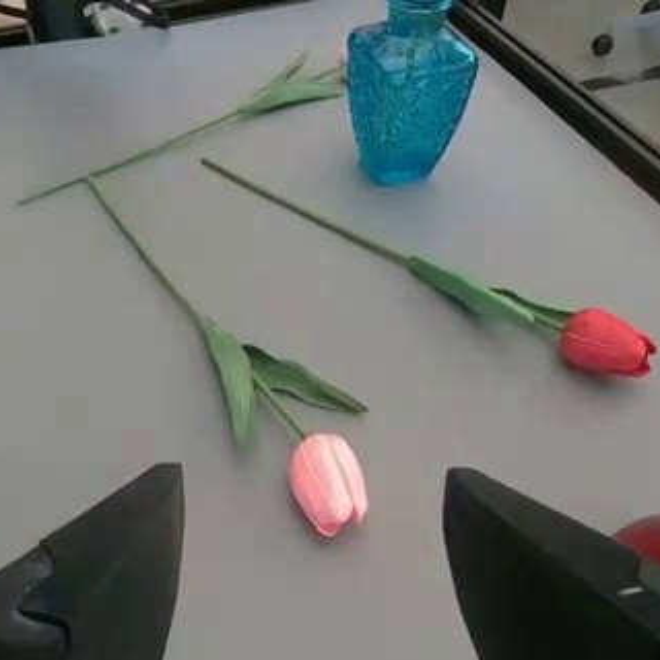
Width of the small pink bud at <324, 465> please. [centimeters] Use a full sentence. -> Measured across, the small pink bud at <324, 465> comes to 3.3 centimeters.
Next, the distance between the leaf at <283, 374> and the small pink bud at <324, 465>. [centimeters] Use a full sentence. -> The leaf at <283, 374> and the small pink bud at <324, 465> sit about 7.4 centimeters from each other.
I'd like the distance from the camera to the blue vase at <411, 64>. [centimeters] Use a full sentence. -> The estimated depth of the blue vase at <411, 64> from the camera is 40.7 centimeters.
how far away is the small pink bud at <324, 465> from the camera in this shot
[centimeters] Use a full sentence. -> The z-distance from the camera to the small pink bud at <324, 465> is 30.6 centimeters.
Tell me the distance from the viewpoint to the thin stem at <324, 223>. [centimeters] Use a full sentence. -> The camera sees the thin stem at <324, 223> at a depth of 45.3 centimeters.
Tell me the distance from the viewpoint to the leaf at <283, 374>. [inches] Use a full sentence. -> The leaf at <283, 374> lies at roughly 14.4 inches from the camera.
